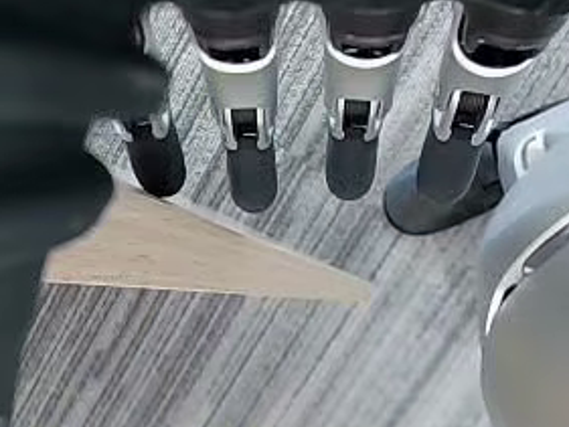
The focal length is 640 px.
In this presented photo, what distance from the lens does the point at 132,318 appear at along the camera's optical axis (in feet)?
2.164

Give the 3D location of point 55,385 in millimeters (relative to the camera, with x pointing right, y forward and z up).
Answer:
(-253, 668, -187)

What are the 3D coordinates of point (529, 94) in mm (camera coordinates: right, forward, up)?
(212, 615, 100)

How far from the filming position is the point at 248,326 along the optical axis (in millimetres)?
639

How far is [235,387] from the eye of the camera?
0.635 meters

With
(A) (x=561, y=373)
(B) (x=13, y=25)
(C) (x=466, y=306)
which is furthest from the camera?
(C) (x=466, y=306)

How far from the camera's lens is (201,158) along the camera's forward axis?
2.164ft

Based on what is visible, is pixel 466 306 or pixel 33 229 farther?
pixel 466 306

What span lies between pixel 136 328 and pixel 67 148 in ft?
2.049

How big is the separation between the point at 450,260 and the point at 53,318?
0.416 metres

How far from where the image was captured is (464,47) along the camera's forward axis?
0.148m

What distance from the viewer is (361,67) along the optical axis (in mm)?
164

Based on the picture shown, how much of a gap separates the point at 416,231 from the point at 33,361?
16.90 inches

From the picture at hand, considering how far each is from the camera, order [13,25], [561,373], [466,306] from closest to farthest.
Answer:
1. [13,25]
2. [561,373]
3. [466,306]

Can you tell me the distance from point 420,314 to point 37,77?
0.587 meters

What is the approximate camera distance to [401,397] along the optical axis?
23.95 inches

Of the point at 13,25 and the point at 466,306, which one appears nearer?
the point at 13,25

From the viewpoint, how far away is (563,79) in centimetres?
61.2

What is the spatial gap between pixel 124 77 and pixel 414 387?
1.926ft

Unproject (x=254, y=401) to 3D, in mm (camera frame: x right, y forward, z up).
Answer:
(-30, 631, -191)

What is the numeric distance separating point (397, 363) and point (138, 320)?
10.61 inches

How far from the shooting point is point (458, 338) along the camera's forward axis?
0.606 metres

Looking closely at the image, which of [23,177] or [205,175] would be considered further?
[205,175]
